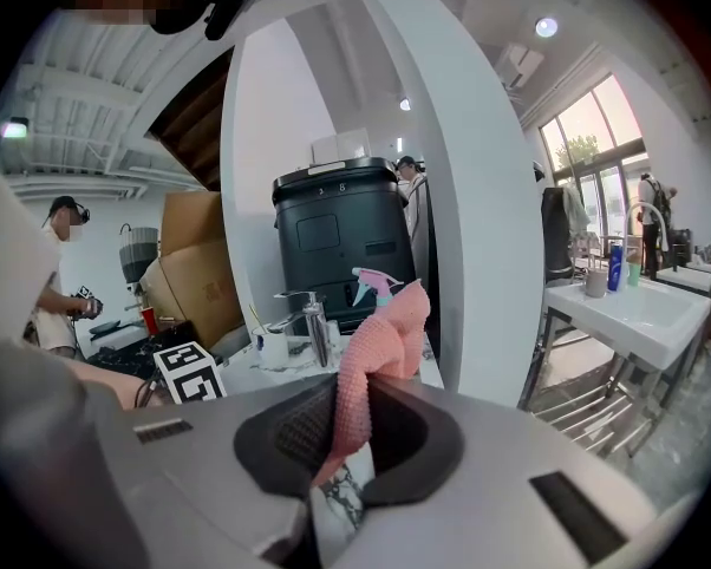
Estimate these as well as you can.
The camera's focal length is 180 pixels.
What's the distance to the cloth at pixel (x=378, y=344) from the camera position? ~9.9 centimeters.
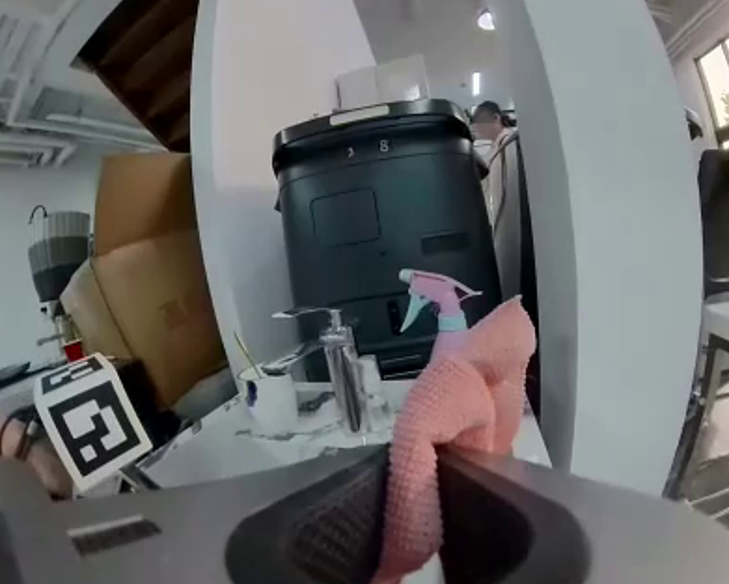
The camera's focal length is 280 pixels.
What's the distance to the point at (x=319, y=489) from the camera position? ~6.8 centimeters.
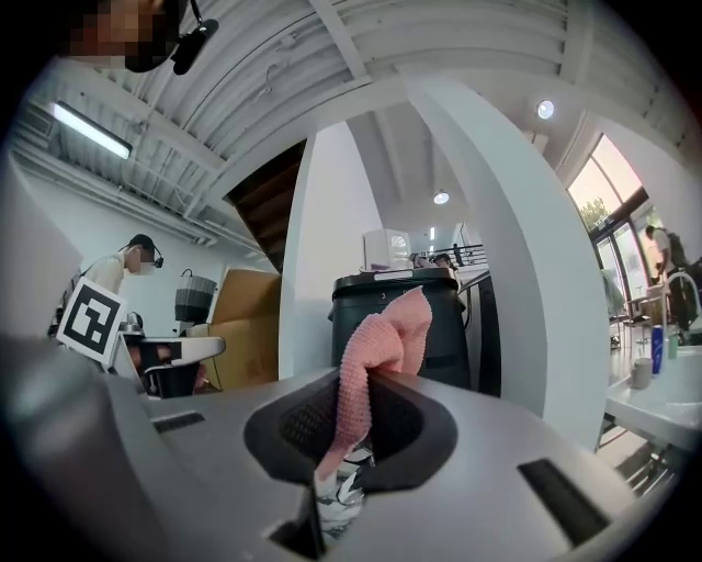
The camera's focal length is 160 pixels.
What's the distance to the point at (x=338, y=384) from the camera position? ~9.6 centimeters.
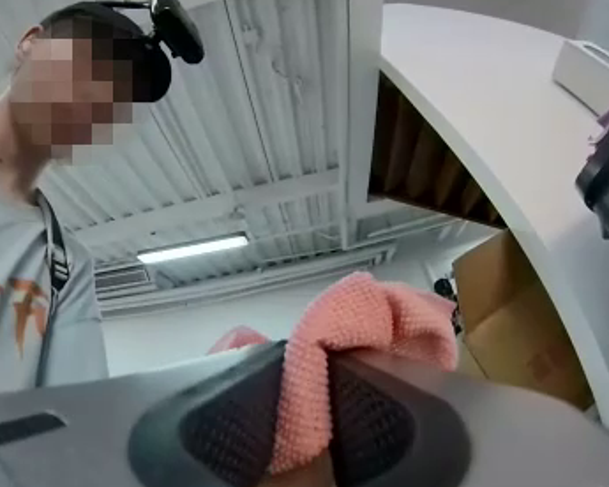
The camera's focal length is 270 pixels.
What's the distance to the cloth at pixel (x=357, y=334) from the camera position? ~10.1 centimeters.
